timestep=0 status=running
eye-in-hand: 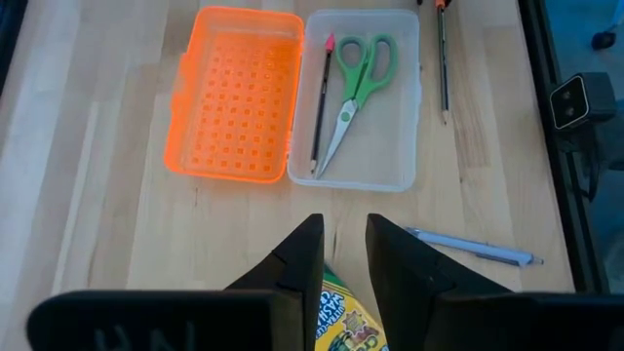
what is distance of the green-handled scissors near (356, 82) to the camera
379 millimeters.

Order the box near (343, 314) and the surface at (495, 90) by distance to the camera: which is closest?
The box near (343, 314).

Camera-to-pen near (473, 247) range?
316 millimeters.

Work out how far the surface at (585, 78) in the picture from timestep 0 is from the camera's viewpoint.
298 millimeters.

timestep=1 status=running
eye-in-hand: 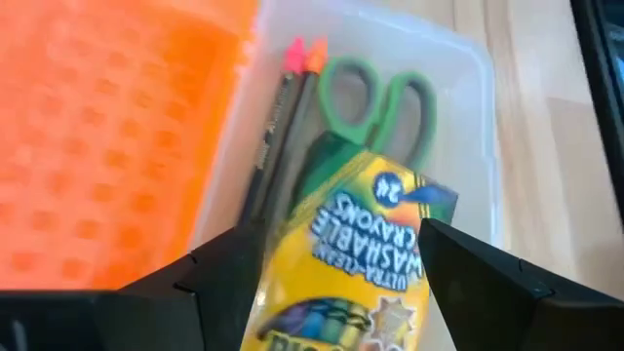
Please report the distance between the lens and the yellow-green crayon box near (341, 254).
127 millimeters.

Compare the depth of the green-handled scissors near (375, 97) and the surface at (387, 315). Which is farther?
The green-handled scissors near (375, 97).

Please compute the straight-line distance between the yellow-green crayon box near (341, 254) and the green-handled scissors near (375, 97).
102 millimeters.

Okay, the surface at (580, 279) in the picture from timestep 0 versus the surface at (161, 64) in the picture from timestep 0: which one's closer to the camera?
The surface at (580, 279) in the picture from timestep 0.

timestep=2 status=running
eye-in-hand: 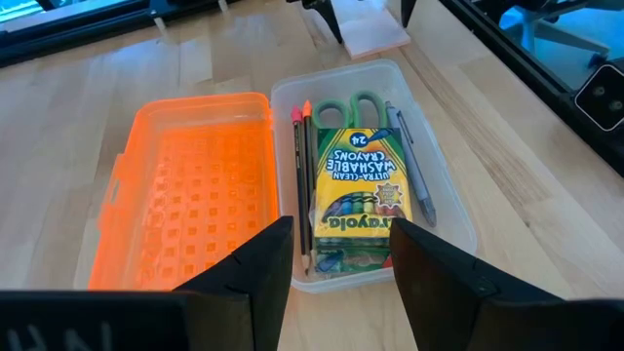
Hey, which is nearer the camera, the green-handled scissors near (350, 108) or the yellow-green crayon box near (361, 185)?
The yellow-green crayon box.

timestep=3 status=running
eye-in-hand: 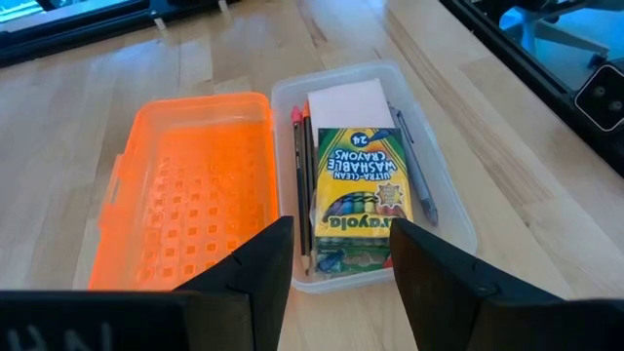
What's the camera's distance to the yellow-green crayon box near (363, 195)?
238 millimeters.

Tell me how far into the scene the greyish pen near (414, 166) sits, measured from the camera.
275 millimeters.

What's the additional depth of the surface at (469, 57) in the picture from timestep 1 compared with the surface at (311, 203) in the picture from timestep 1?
59 millimeters.

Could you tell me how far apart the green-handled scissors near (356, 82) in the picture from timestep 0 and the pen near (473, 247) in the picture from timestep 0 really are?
224 millimeters.

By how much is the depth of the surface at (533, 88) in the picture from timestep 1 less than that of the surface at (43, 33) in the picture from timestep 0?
239 millimeters.

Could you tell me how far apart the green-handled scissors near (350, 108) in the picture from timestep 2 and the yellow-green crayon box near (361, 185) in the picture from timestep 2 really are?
124 millimeters.

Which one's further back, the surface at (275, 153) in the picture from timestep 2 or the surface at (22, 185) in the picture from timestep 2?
The surface at (22, 185) in the picture from timestep 2.

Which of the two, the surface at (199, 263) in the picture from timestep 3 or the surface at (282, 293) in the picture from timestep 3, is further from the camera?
The surface at (199, 263) in the picture from timestep 3.

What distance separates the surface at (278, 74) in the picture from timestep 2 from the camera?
399 millimeters.

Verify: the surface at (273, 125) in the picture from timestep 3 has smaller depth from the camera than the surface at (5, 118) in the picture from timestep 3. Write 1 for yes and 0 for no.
1

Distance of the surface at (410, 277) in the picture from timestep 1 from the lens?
135 millimeters.

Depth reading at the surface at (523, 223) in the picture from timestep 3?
244 millimeters.

